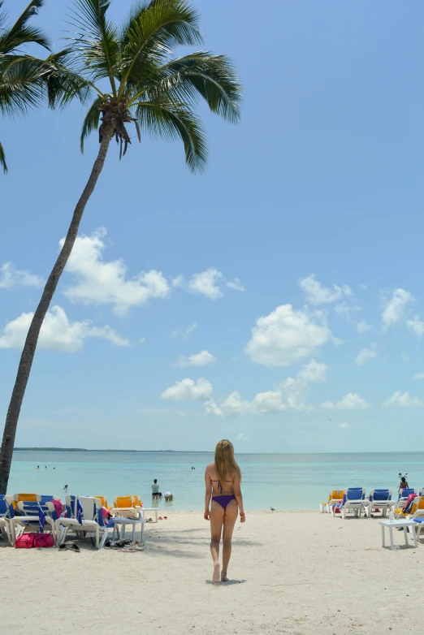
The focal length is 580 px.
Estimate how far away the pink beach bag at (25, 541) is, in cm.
856.2
